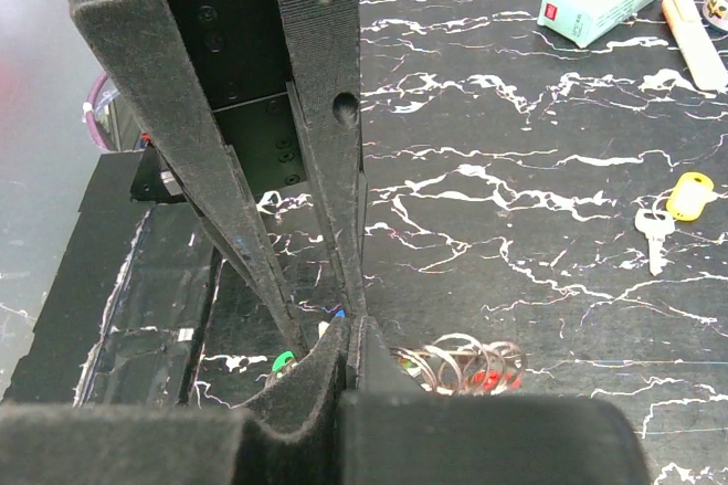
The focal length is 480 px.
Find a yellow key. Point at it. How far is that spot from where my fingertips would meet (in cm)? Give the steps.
Where the fingertips would meet: pixel (352, 327), depth ≈ 14.9 cm
Yellow key: pixel (690, 196), depth ≈ 33.8 cm
Forward = object depth - fingertip depth = 33.8 - 14.9 = 18.9 cm
Right of the fingertips ≈ 23.1 cm
Down from the fingertips ≈ -7.0 cm
Total distance = √(forward² + right² + down²) = √(18.9² + 23.1² + (-7.0)²) = 30.7 cm
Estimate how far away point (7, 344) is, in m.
0.33
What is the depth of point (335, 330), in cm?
12.8
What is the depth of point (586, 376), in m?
0.28
